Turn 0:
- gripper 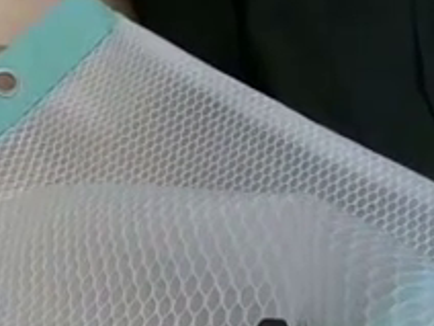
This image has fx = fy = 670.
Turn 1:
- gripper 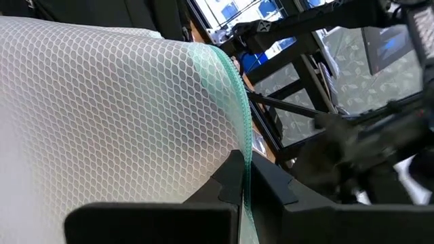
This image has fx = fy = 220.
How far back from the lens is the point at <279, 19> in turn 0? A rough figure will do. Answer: Somewhere near 33 cm.
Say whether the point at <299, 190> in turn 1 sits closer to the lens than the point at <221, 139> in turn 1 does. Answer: yes
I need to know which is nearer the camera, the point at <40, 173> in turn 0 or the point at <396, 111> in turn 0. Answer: The point at <40, 173> in turn 0 is nearer.
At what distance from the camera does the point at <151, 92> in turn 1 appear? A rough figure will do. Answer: It's roughly 12 cm from the lens.
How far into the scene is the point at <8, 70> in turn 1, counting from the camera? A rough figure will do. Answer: Approximately 12 cm.
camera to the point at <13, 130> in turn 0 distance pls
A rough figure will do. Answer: It's roughly 25 cm from the lens.
